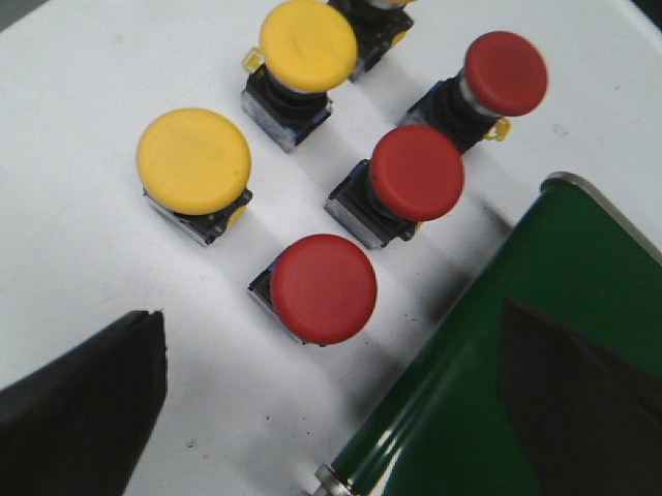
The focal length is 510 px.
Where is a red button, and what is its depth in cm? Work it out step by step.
Position in the image: (323, 278)
Endpoints: (323, 235), (323, 343)
Span in pixels = 343 - 235 = 108 px
Actual span ≈ 3.8 cm
Depth = focal length * actual span / span in pixels = 510 * 3.8 / 108 = 17.9 cm
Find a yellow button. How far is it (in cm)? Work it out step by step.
Position in the image: (193, 154)
Endpoints: (138, 161), (250, 161)
Span in pixels = 250 - 138 = 112 px
Actual span ≈ 3.8 cm
Depth = focal length * actual span / span in pixels = 510 * 3.8 / 112 = 17.3 cm
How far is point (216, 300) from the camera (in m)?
0.24
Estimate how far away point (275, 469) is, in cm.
23.1
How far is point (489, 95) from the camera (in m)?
0.21
